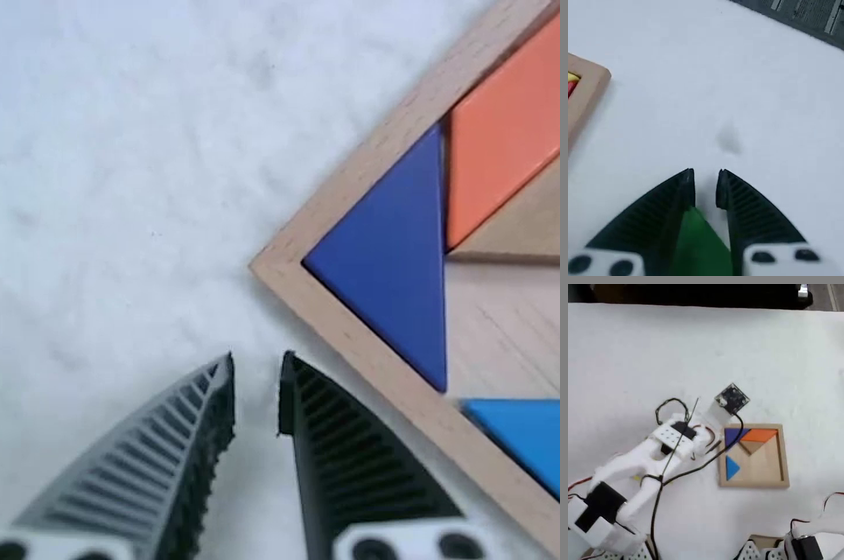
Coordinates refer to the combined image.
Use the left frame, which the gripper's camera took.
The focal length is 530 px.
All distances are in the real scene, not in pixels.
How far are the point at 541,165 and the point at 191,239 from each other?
0.291 ft

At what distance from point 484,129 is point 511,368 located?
5.8cm

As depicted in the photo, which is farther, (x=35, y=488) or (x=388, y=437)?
(x=35, y=488)

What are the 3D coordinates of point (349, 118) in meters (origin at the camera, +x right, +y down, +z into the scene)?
(0.018, -0.043, 0.141)

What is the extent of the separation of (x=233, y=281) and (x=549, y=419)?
0.273ft

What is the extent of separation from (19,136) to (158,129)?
1.64 inches

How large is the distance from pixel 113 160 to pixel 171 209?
0.072 feet

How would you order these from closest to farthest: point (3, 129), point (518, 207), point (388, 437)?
point (388, 437) < point (518, 207) < point (3, 129)

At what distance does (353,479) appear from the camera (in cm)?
8.7

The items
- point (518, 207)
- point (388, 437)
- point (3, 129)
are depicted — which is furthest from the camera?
point (3, 129)

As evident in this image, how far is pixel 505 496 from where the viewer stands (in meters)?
0.126

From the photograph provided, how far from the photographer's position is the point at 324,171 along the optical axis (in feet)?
0.462

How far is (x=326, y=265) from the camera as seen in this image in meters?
0.131

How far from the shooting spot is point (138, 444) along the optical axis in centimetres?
9.6

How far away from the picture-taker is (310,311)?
5.20 inches

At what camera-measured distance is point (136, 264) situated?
0.476 ft

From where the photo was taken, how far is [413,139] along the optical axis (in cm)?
13.1

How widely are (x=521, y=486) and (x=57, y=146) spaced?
0.150 metres

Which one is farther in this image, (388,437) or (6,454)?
(6,454)

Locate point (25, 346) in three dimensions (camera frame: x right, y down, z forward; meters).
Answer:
(-0.072, 0.019, 0.147)

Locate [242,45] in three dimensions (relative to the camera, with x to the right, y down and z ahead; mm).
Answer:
(-10, -64, 145)

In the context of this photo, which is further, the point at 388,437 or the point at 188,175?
the point at 188,175

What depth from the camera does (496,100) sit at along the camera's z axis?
0.128m
